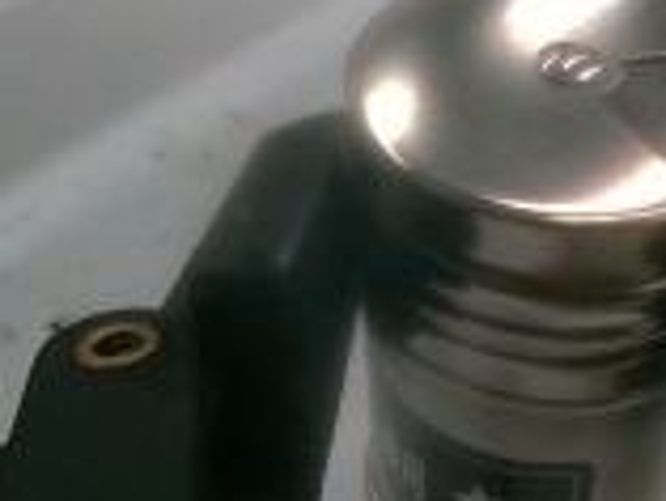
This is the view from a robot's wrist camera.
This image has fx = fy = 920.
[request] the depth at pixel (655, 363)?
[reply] About 7.4 centimeters
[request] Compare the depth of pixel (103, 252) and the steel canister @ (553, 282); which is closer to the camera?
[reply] The steel canister @ (553, 282)
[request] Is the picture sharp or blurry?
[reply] Blurry.
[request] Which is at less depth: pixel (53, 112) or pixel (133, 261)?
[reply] Pixel (133, 261)
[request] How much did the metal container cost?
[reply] Can't tell from the photo.
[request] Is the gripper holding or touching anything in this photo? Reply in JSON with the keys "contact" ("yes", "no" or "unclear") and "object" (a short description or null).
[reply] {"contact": "unclear", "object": "shiny metal cylinder right beside the black gripper part"}
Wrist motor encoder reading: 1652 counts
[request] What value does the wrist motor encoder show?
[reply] 1652 counts
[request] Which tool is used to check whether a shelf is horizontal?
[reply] A spirit level.
